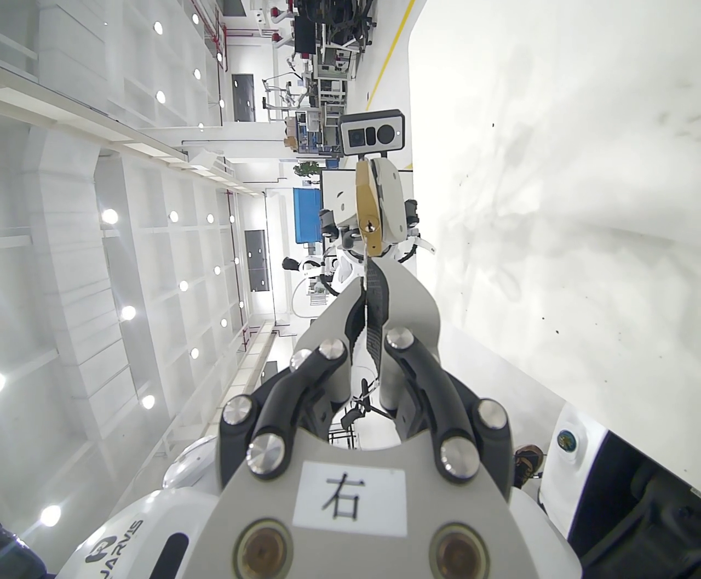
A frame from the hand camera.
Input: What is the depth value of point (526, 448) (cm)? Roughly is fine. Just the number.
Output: 102
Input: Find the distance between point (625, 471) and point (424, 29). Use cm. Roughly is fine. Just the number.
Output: 94
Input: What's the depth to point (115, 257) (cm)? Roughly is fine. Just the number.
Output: 334
